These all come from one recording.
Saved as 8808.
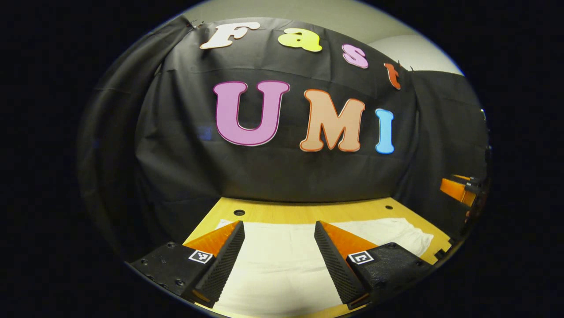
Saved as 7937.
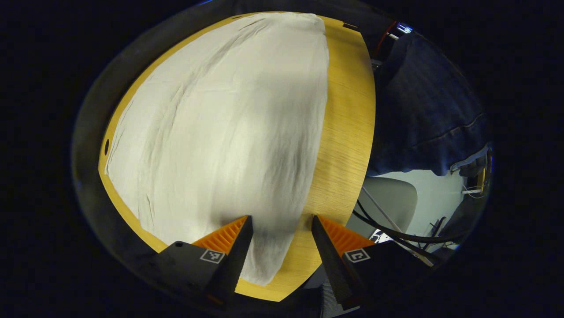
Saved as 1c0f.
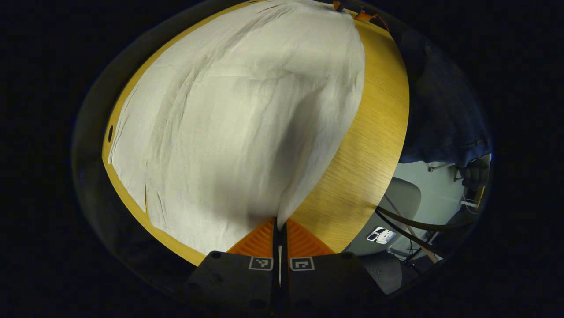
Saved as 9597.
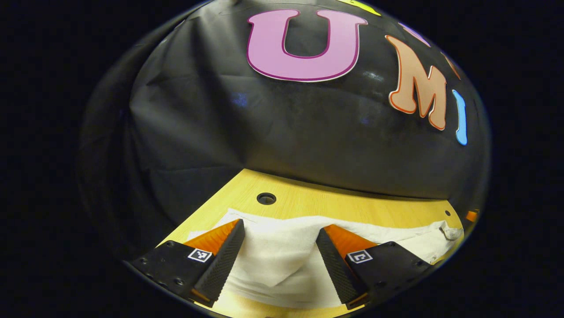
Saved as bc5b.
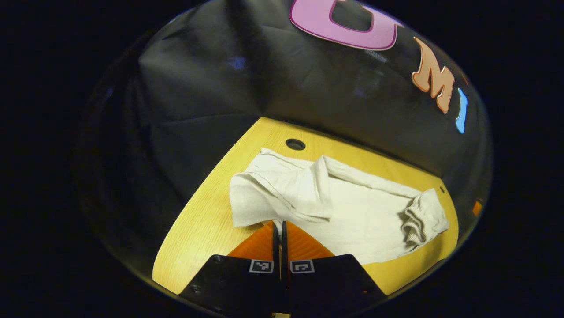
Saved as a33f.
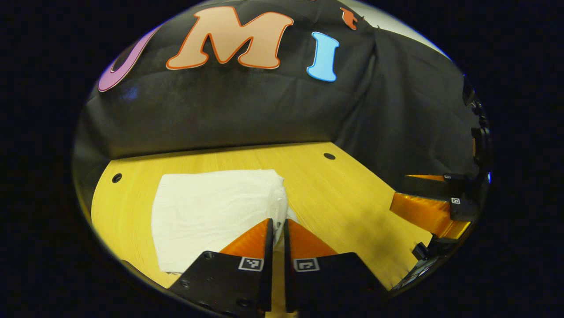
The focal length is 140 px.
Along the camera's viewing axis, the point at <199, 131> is 36.8 centimeters out.
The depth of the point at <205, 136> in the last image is 38.7 centimeters.
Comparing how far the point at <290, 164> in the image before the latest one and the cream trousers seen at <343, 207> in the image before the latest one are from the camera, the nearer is the cream trousers seen at <343, 207> in the image before the latest one.
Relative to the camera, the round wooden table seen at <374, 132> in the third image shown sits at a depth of 12.0 centimeters.
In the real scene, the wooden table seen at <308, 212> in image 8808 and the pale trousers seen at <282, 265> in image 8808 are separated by 34.4 centimeters, point to point.
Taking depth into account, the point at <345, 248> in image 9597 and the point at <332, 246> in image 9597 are 1.1 centimeters apart.
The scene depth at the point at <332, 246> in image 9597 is 9.1 centimeters.
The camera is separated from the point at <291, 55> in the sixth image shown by 30.9 centimeters.
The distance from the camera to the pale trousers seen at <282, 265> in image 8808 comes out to 30.5 centimeters.
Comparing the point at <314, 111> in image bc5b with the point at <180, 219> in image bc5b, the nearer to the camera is the point at <180, 219> in image bc5b.
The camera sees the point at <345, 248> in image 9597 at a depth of 8.3 centimeters.
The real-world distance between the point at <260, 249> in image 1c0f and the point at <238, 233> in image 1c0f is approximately 7.6 centimeters.
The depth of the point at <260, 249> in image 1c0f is 8.2 centimeters.
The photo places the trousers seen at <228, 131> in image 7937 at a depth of 13.8 centimeters.
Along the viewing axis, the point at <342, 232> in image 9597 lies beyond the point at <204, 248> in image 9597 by 3.3 centimeters.
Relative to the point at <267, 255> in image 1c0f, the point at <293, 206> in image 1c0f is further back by 5.7 centimeters.
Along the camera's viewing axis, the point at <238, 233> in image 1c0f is 14.2 centimeters out.
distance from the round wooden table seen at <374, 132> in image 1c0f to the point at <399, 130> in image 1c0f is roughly 4.0 centimeters
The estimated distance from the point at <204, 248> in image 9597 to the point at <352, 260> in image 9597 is 10.7 centimeters.
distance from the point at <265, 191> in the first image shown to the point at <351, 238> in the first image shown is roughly 58.6 centimeters
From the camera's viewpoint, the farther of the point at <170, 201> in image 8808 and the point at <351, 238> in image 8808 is the point at <170, 201> in image 8808.
